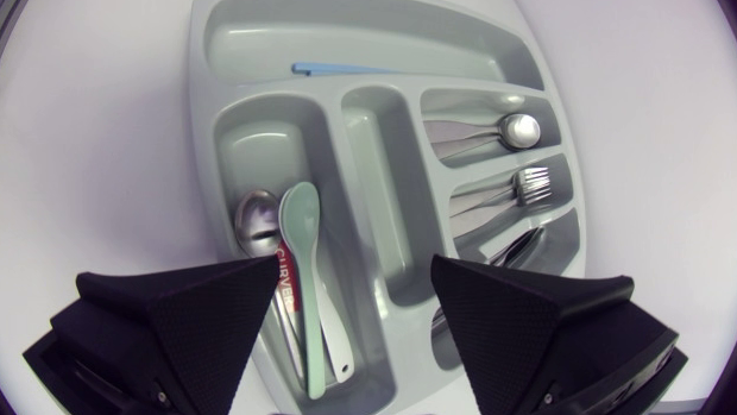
distance from camera to pixel (152, 176)?
A. 45.9 cm
B. 11.5 cm
C. 23.0 cm
D. 5.8 cm
B

distance from camera to pixel (246, 187)?
A. 13.9 cm
B. 9.3 cm
A

distance from camera to pixel (138, 124)?
A. 11.0 cm
B. 17.9 cm
A

distance from camera to pixel (398, 99)?
A. 8.1 cm
B. 14.8 cm
B

